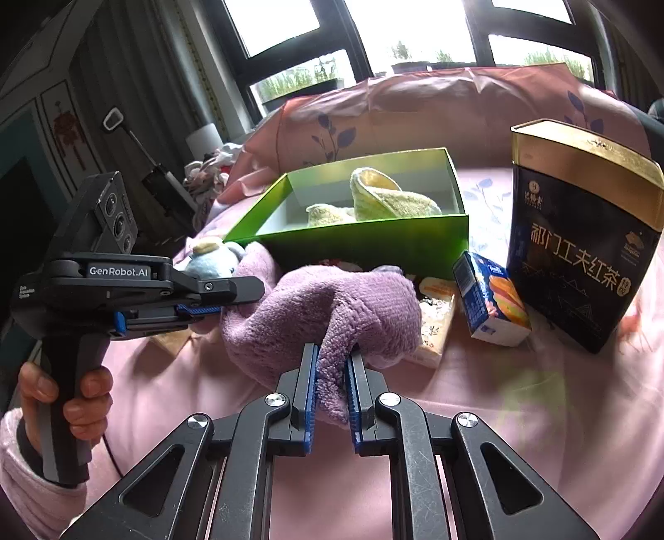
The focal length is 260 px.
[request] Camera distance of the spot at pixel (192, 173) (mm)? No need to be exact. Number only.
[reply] 662
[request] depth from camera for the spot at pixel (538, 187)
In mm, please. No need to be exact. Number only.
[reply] 119
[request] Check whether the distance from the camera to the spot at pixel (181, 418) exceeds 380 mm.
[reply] no
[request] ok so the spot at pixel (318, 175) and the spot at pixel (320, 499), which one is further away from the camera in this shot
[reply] spot at pixel (318, 175)
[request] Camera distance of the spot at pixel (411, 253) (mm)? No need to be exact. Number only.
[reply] 220
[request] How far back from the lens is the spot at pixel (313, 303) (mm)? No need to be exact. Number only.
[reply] 127
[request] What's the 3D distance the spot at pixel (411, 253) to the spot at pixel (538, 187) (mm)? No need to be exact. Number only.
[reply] 126
